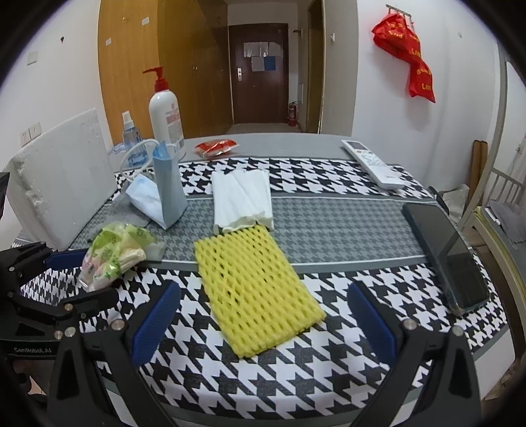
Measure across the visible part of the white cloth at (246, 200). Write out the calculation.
True span ≈ 6.4 cm
Endpoints: (214, 203), (271, 198)
Apparent span = sqrt((271 - 214)^2 + (203 - 198)^2) = 57 px
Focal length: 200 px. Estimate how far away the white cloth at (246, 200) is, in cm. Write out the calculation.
Distance from the camera = focal length * true span / apparent span = 200 * 6.4 / 57 = 22.5 cm
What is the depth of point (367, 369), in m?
0.10
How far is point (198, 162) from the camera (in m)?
0.35
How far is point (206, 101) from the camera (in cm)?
198.1
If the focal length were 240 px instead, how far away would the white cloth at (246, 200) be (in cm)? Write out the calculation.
Distance from the camera = focal length * true span / apparent span = 240 * 6.4 / 57 = 26.9 cm
